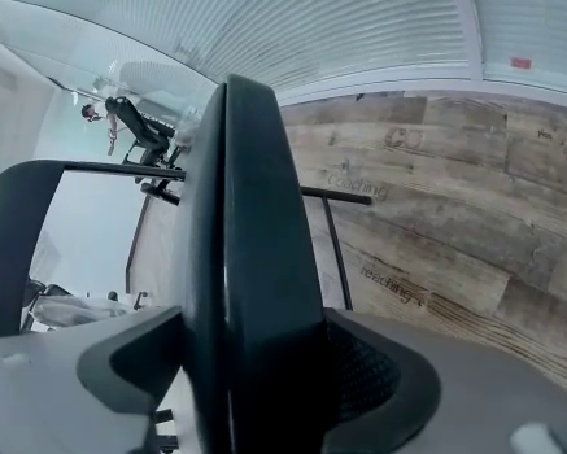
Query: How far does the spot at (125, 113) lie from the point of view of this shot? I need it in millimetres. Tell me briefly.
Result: It's about 1483 millimeters away.
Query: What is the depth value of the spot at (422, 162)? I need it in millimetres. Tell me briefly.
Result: I'd say 464 millimeters.
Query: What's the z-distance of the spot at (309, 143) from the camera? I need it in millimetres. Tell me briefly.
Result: Somewhere near 765 millimeters.
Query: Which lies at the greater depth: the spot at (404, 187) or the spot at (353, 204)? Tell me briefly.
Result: That's the spot at (353, 204).
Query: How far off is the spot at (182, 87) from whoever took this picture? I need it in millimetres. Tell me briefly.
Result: The camera is 1077 millimeters from the spot at (182, 87).
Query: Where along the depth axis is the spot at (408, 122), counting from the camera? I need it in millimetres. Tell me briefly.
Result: The camera is 501 millimeters from the spot at (408, 122).
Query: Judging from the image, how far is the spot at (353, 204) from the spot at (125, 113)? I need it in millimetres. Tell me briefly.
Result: The distance is about 2368 millimeters.
